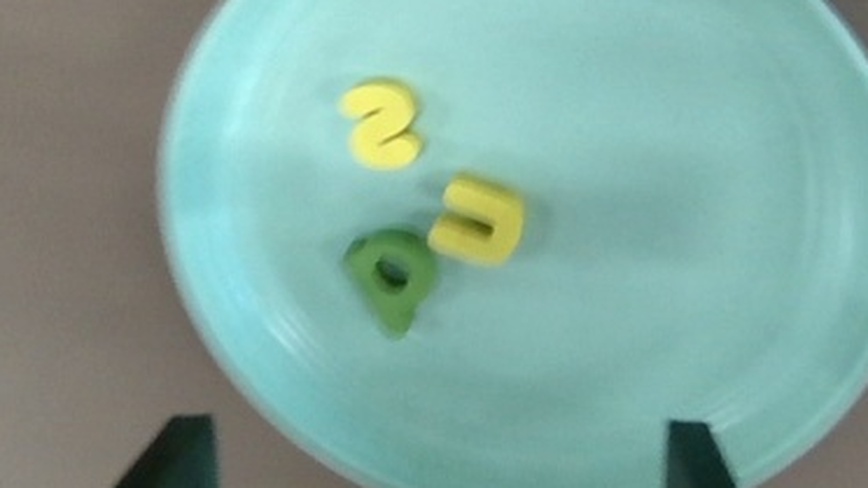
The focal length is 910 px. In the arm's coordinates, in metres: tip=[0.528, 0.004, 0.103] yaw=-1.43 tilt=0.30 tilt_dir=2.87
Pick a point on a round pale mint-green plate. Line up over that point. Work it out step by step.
Round pale mint-green plate: at (607, 54)
Where the gripper would land: (509, 202)
Gap right in the image ≈ 0.025 m
Gap up in the image ≈ 0.043 m
Image right, in the arm's axes = (cos(yaw), sin(yaw)) = (cos(-1.43), sin(-1.43)) = (0.140, -0.990)
Image up, in the arm's axes = (-sin(yaw), cos(yaw)) = (0.990, 0.140)
Move = gap right × image right + gap up × image up = 0.025 × (0.140, -0.990) + 0.043 × (0.990, 0.140) = (0.046, -0.019) m
Target = tip + move = (0.528, 0.004) + (0.046, -0.019) = (0.574, -0.015) m
Length of the move = √(0.046² + (-0.019)²) = 0.050 m
Lined up before the move (within 0.02 m)? 0.050 ≥ 0.02, so no
